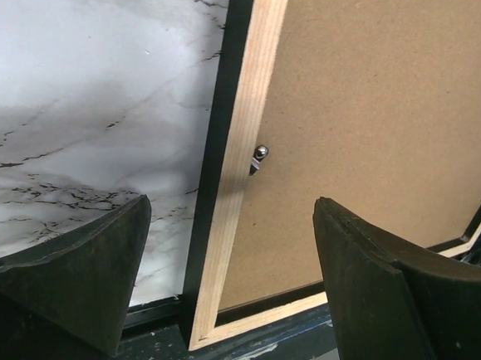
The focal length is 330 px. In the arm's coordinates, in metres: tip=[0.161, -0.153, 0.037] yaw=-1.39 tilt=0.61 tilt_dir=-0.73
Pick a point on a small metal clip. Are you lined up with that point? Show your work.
Small metal clip: pixel (262, 152)
Going straight down, the gripper lands at: (226, 198)
Offset right in the image ~ 0.024 m
Offset up in the image ~ 0.014 m
Image right, in the arm's axes = (cos(yaw), sin(yaw)) = (cos(-1.39), sin(-1.39)) = (0.180, -0.984)
Image up, in the arm's axes = (-sin(yaw), cos(yaw)) = (0.984, 0.180)
Move = offset right * image right + offset up * image up = 0.024 * (0.180, -0.984) + 0.014 * (0.984, 0.180) = (0.018, -0.021) m
New position = tip + move = (0.161, -0.153) + (0.018, -0.021) = (0.179, -0.174) m
Distance to move = sqrt(0.018**2 + (-0.021)**2) = 0.028 m
Lined up (within 0.02 m)? 0.028 >= 0.02, so no
